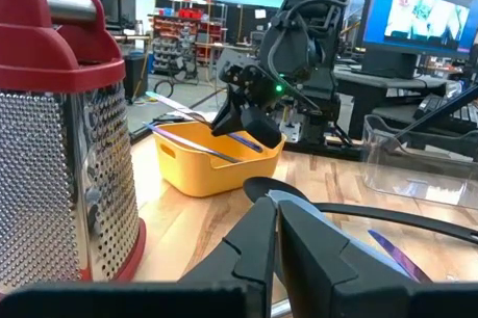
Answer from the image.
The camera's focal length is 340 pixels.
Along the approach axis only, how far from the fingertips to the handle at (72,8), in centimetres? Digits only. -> 19.3
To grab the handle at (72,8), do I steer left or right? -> left
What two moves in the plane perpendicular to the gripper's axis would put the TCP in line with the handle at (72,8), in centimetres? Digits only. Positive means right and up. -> -14.9, 7.3
